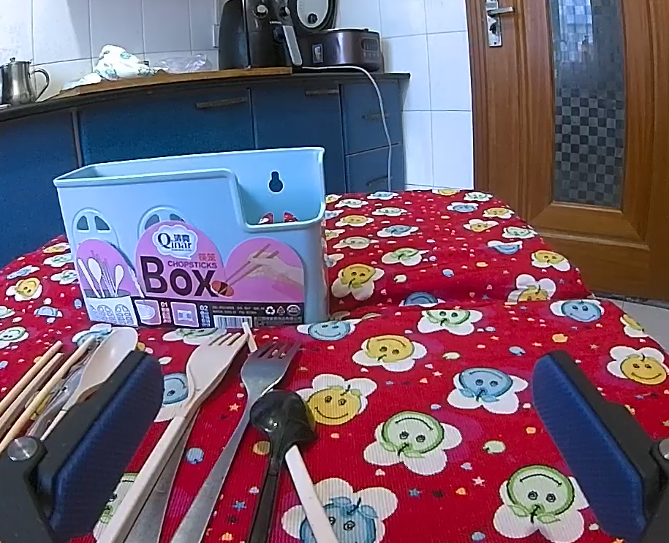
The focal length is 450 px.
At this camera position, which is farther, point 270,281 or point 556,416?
point 270,281

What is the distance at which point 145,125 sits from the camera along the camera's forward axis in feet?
2.747

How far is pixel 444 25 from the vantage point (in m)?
1.406

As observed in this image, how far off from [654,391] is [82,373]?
300 mm

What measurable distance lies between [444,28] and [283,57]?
23.77 inches

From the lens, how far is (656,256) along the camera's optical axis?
123.1cm

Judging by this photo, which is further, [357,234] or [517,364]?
[357,234]

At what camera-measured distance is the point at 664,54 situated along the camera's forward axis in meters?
0.989

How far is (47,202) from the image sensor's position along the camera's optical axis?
0.707 metres

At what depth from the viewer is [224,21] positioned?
4.195ft

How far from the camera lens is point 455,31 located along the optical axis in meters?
1.394

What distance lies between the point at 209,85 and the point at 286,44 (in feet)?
1.415

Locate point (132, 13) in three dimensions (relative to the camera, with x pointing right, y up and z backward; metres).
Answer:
(-0.667, 0.817, -1.172)

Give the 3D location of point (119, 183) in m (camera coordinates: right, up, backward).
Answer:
(-0.137, 0.053, -0.257)

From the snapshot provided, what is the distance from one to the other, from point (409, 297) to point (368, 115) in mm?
1253

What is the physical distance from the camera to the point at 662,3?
92.2 centimetres

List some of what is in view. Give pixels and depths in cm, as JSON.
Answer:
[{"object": "table", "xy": [453, 377], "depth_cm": 21.6}, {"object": "blue box", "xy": [199, 245], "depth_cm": 27.0}]

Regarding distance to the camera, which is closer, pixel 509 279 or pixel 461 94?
pixel 509 279
